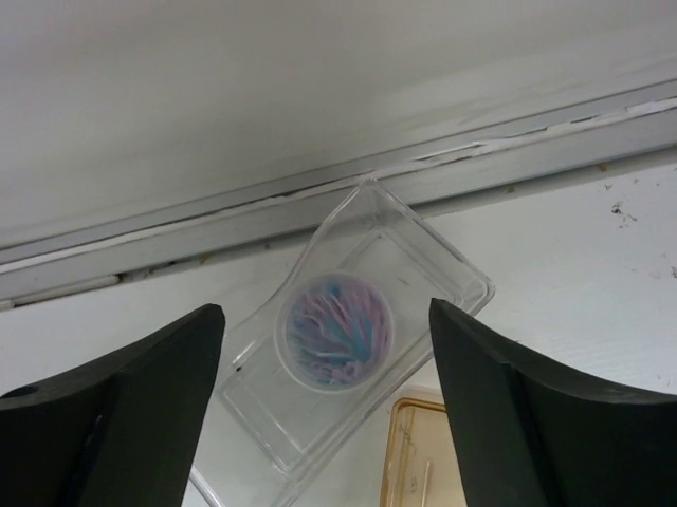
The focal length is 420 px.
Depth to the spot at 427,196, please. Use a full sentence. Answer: The camera sees the spot at 427,196 at a depth of 0.266 meters.
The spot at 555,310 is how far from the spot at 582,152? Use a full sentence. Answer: The spot at 582,152 and the spot at 555,310 sit about 0.099 meters from each other.
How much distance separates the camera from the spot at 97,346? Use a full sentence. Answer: The spot at 97,346 is at a depth of 0.281 meters.
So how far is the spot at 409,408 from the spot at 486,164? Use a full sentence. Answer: The spot at 486,164 lies at a distance from the spot at 409,408 of about 0.157 meters.
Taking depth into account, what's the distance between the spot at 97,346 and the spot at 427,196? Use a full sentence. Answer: From the spot at 97,346 to the spot at 427,196 it is 0.242 meters.
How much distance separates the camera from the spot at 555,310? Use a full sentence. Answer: Seen from the camera, the spot at 555,310 lies at a depth of 0.239 meters.
